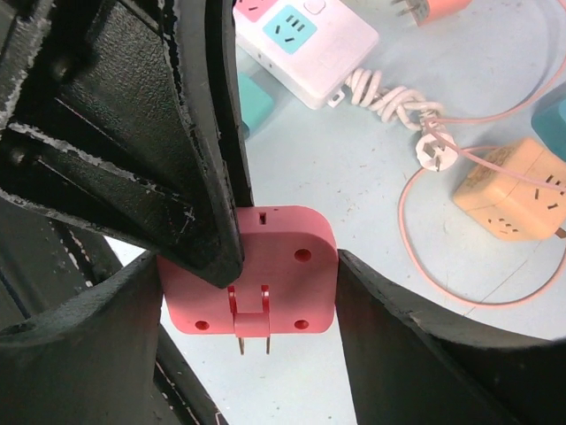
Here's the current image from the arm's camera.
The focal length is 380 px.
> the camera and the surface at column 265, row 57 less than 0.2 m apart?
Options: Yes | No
No
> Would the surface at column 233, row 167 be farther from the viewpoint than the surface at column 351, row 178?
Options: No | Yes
No
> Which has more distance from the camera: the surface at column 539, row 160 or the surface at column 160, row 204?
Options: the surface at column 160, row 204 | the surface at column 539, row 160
the surface at column 539, row 160
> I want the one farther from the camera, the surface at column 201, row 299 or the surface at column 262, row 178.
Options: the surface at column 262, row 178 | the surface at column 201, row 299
the surface at column 262, row 178
